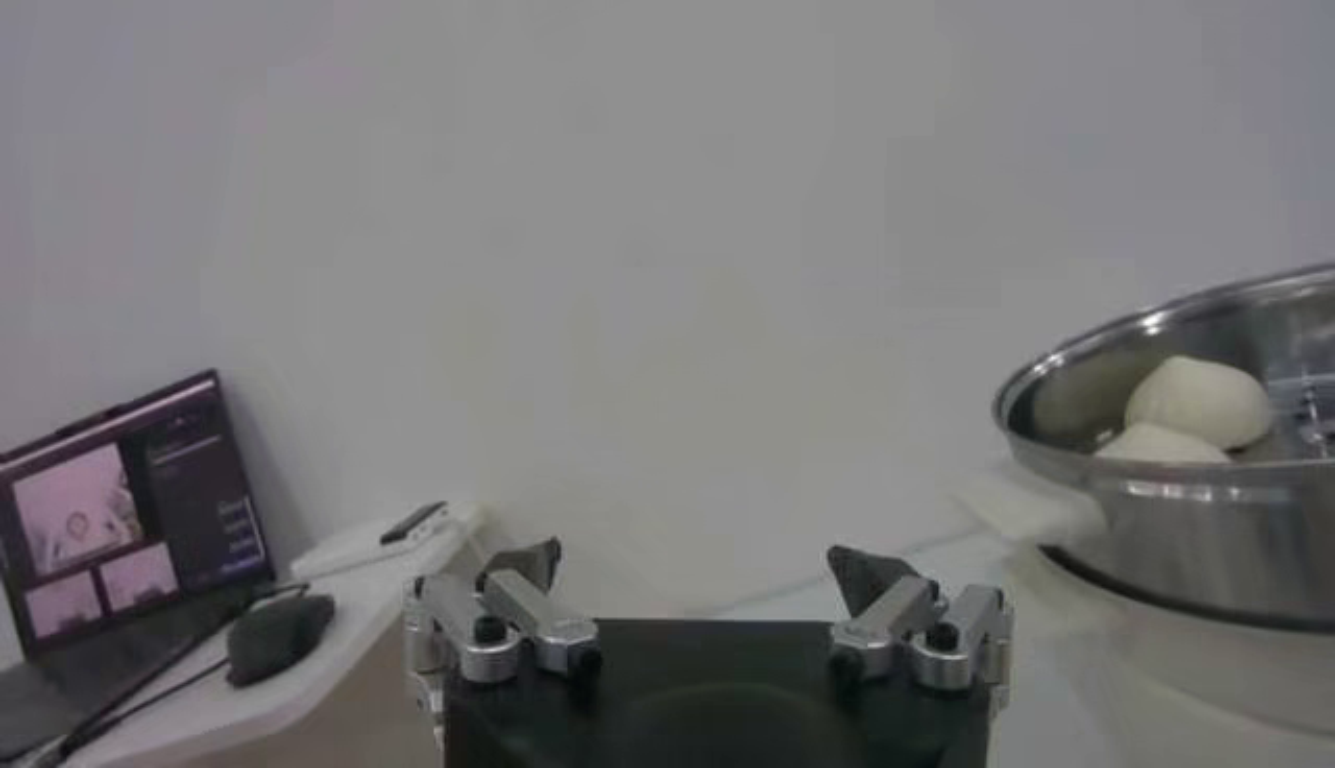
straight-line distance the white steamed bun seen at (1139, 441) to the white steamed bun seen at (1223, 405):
9.4 cm.
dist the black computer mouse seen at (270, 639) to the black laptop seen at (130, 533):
43.7 cm.
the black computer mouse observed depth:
50.8 cm.
